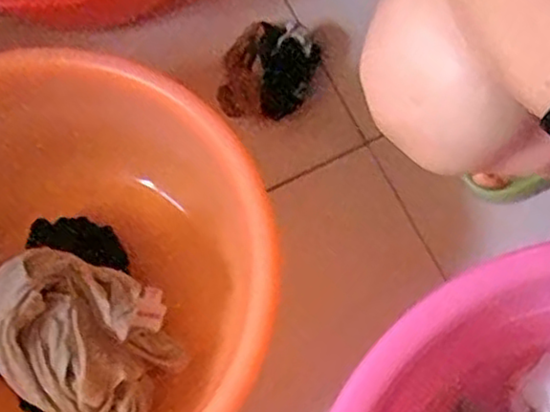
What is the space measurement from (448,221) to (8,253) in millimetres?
425

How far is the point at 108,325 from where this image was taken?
584mm

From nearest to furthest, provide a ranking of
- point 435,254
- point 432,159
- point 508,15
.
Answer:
point 508,15
point 432,159
point 435,254

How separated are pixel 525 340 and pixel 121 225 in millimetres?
375

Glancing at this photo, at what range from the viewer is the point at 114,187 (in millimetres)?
715

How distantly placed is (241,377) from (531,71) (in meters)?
0.30

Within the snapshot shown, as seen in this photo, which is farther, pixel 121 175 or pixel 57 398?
pixel 121 175

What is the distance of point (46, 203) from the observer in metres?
0.74

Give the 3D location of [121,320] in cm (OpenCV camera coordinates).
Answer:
(-12.1, 9.2, 59.0)

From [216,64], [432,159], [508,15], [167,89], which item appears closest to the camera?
[508,15]

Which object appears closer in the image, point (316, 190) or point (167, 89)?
point (167, 89)

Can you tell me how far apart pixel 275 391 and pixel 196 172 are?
226 mm

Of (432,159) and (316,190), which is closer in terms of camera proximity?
(432,159)

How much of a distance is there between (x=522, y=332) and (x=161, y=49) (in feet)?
1.56

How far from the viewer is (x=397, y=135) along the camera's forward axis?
414mm

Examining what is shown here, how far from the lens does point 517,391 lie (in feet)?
1.90

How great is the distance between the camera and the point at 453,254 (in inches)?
27.03

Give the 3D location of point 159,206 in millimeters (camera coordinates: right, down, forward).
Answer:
(-109, 1, 703)

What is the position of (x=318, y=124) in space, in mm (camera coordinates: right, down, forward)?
(44, -81, 723)

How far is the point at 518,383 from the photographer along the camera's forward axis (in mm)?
581

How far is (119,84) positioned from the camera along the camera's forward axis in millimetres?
756

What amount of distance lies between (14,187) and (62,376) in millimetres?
214

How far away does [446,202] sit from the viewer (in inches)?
27.29
